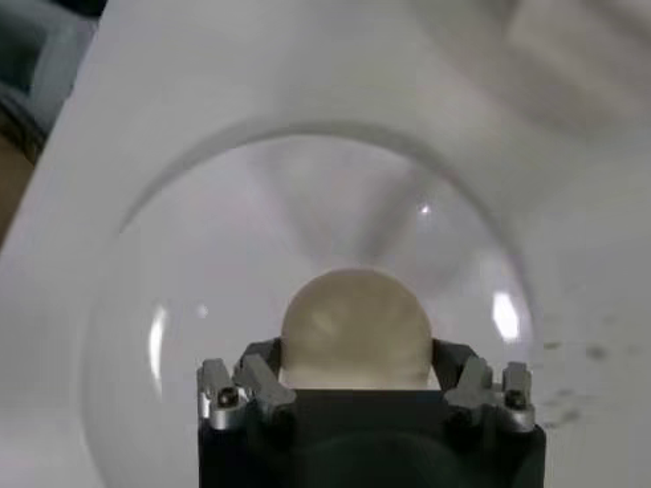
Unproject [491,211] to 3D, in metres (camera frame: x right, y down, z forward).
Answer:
(0.130, -0.025, 0.340)

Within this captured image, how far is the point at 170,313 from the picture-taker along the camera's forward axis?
311 millimetres

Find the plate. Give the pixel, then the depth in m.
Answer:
[306,265], 0.320 m

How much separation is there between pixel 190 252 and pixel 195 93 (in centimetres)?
11.4

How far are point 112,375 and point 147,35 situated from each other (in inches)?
9.40

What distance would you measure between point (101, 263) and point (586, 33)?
0.41 m

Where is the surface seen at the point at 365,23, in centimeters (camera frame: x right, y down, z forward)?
(3.0, -16.4, 32.6)

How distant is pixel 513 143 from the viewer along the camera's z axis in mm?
340

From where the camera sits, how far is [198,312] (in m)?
0.31

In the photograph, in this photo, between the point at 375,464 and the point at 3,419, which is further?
the point at 3,419

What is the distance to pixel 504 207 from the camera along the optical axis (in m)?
0.34

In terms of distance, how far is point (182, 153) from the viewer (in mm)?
316

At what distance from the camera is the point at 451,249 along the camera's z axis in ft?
1.05

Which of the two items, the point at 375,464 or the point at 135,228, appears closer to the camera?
the point at 375,464

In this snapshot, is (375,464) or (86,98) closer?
(375,464)

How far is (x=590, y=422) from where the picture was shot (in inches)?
13.98

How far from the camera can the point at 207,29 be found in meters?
0.32

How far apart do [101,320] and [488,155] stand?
1.000ft
